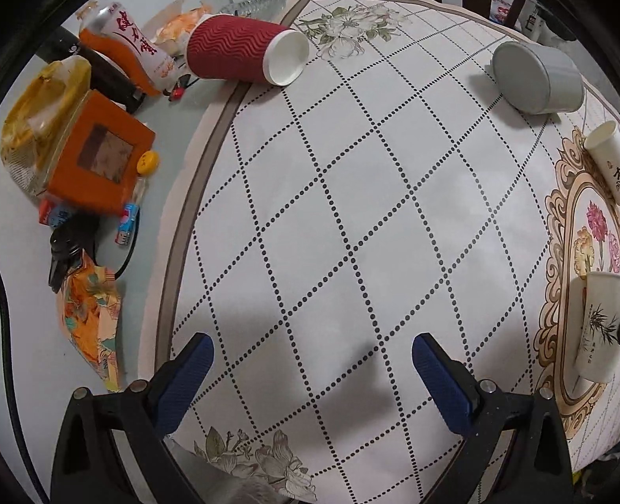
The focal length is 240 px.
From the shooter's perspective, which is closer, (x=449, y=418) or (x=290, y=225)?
(x=449, y=418)

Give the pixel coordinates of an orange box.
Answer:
[100, 161]

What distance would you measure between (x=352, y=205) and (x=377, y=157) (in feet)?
0.145

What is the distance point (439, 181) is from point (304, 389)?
17.8cm

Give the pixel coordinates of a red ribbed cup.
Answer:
[243, 49]

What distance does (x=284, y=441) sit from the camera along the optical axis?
0.475ft

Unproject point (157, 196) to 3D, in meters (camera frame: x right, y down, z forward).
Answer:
(-0.162, -0.062, 0.217)

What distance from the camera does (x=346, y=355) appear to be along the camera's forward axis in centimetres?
14.9

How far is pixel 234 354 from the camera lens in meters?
0.165

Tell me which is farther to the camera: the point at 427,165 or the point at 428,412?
the point at 427,165

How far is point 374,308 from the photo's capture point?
0.151 m

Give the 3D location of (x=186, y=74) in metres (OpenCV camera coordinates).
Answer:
(-0.173, -0.253, 0.241)

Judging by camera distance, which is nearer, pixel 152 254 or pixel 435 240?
pixel 435 240

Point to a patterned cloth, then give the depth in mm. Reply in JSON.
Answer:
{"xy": [349, 217], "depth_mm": 164}

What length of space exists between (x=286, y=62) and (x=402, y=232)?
0.613 ft

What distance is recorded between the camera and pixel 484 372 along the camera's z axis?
0.124 m

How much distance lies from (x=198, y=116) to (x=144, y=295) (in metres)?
0.203

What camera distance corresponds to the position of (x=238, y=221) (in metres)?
0.182

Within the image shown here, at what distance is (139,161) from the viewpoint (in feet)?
0.714

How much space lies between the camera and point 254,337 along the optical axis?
0.539 feet
